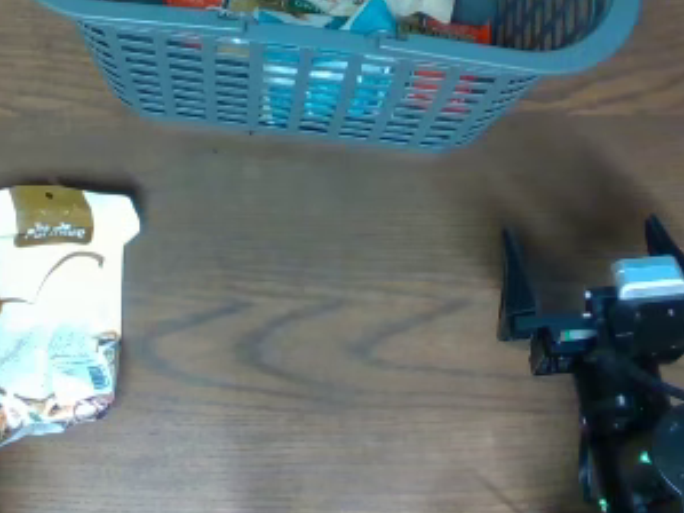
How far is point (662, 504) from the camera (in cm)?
61.9
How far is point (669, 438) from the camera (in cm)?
60.3
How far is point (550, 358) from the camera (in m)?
0.715
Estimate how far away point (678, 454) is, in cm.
59.9
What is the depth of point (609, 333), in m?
0.697
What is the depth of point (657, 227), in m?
0.747
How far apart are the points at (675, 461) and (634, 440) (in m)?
0.036
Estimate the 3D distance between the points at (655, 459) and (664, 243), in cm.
18.8
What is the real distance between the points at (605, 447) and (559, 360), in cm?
6.6
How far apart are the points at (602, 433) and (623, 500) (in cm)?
4.8
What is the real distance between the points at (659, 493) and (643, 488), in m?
0.013
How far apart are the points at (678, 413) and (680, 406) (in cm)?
0.5
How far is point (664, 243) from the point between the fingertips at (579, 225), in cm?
5.9
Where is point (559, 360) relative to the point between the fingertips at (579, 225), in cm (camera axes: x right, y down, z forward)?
-2.9, 9.2, -4.3
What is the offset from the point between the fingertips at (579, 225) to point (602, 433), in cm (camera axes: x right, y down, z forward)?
-0.7, 13.6, -6.8
